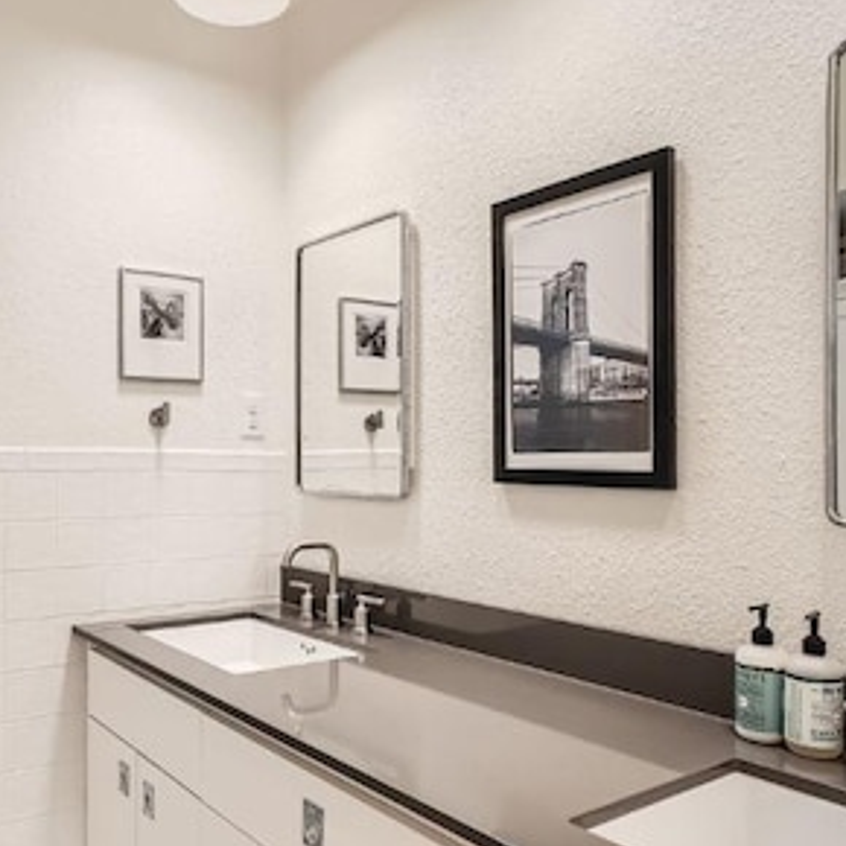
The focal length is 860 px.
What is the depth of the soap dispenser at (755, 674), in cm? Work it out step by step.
Edge pixels: (760, 602), (757, 744)
Actual size ≈ 20.4 cm
Apparent size = √((760 - 757)² + (744 - 602)²) = 142 px
Distance = focal length · actual size / apparent size = 860 · 20.4 / 142 = 123.5 cm
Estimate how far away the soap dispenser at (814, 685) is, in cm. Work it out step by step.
Edge pixels: (814, 609), (814, 759)
Actual size ≈ 20.5 cm
Apparent size = 759 - 609 = 150 px
Distance = focal length · actual size / apparent size = 860 · 20.5 / 150 = 117.5 cm
